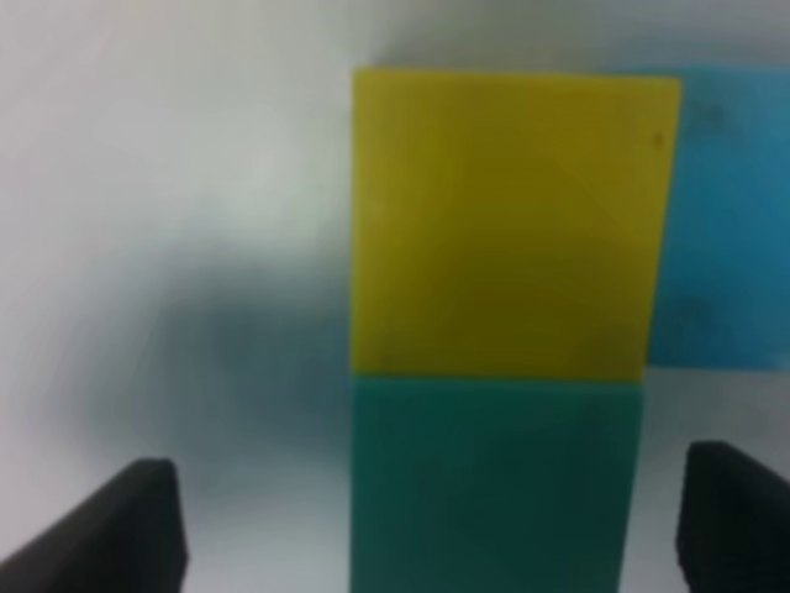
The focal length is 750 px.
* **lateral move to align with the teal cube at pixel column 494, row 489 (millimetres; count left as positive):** -12
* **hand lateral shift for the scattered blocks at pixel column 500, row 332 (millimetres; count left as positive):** -12
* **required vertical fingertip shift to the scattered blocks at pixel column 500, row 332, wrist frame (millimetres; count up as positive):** 29
